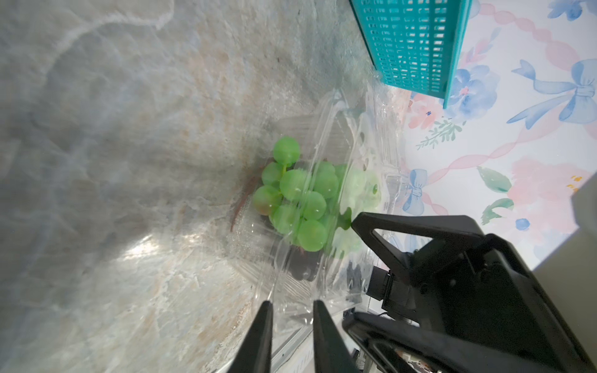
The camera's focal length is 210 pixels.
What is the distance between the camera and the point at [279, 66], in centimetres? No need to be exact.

Somewhere near 16 centimetres.

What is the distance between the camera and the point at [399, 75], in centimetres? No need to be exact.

Somewhere near 31 centimetres.

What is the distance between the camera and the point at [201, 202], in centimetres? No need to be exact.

Somewhere near 12 centimetres.

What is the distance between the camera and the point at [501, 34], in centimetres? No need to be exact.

Somewhere near 57 centimetres.

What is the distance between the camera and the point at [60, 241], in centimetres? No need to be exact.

Somewhere near 8 centimetres.

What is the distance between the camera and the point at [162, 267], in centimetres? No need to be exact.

Somewhere near 11 centimetres.

